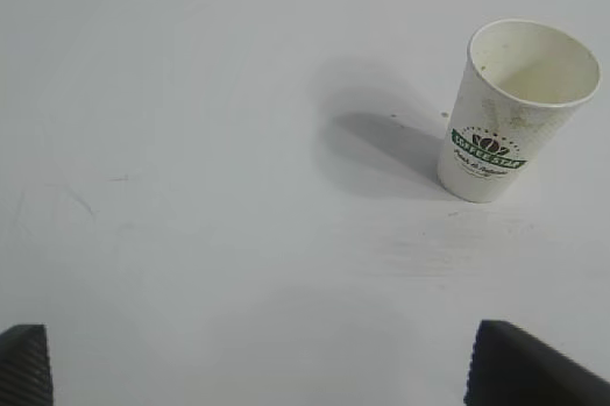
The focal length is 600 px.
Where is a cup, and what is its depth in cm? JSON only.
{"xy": [529, 75], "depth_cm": 44.9}
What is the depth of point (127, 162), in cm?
47.5
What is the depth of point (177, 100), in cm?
52.0
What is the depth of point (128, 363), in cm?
37.7
